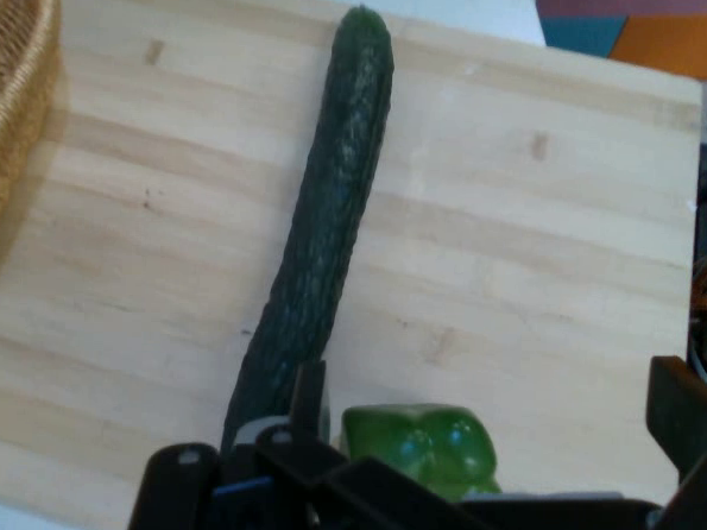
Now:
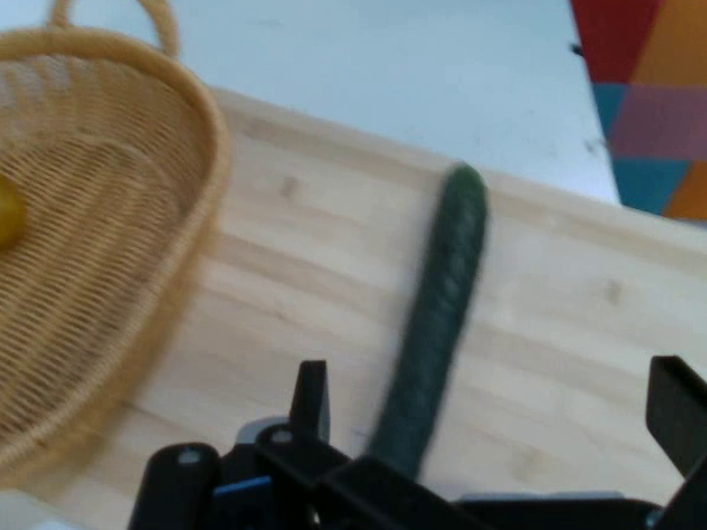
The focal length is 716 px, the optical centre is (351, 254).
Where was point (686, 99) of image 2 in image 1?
out of view
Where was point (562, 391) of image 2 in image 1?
[483, 263]
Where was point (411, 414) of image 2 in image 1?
[302, 304]
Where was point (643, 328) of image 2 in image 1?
[573, 184]
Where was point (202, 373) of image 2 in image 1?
[54, 281]
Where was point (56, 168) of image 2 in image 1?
out of view
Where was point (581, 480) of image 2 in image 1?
[506, 360]
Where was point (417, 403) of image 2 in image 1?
[309, 291]
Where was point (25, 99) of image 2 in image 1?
out of view
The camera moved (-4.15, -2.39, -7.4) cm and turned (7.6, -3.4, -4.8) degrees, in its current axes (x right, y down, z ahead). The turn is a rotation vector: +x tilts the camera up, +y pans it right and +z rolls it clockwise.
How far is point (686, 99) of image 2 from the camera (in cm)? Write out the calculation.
Same point in image 1: out of view, so can't triangulate
Depth ≈ 101.7 cm
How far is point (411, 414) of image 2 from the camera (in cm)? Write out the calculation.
Same point in image 1: (302, 304)
Lens distortion: small
With the camera's turn undone = (302, 304) rotated by (-7.6, 3.4, 4.8) degrees = (336, 398)
Shift in x = 336 - 411 = -75 px
Pixels from centre = 336 - 351 = -15 px
Depth = (focal length × move right - pixels from centre × move ahead) / shift = (716 × (-4.15) - (-15) × (-7.4)) / (-75) = (-2971.4 - 111) / (-75) = -3082.4 / (-75) = 41.1 cm
